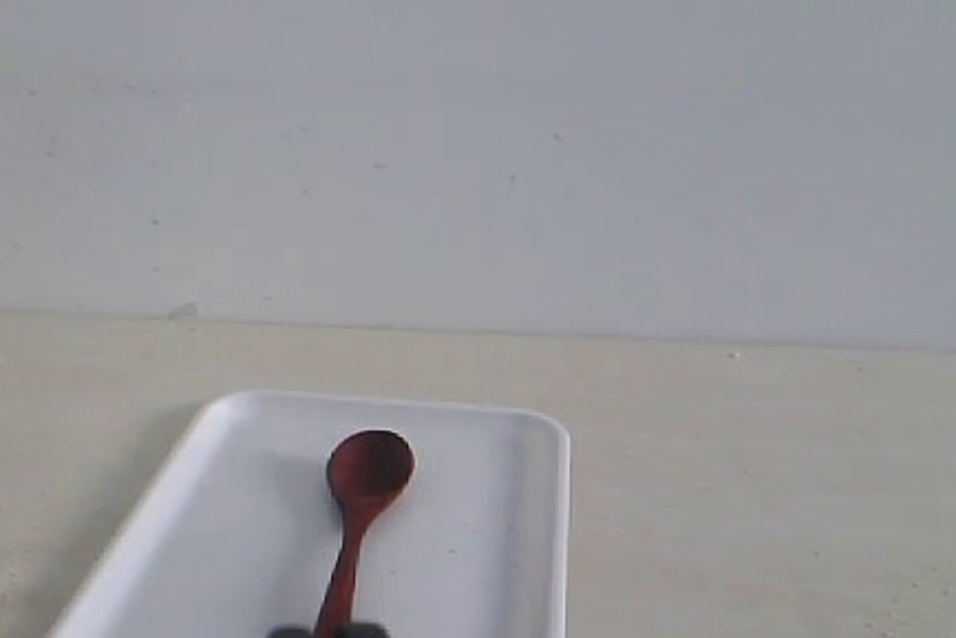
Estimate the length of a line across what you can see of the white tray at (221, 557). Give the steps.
Real span ≈ 19.7 cm
Opposite edges: (104, 555), (564, 608)
Apparent span = sqrt((564 - 104)^2 + (608 - 555)^2) = 463 px
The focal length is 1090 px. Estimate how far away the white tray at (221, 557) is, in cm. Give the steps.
Distance = focal length * real span / apparent span = 1090 * 19.7 / 463 = 46.4 cm
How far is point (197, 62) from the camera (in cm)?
63.4
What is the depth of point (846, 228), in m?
0.62
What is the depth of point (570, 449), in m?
0.56
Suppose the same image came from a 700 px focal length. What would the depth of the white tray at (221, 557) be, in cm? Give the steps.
Distance = focal length * real span / apparent span = 700 * 19.7 / 463 = 29.8 cm
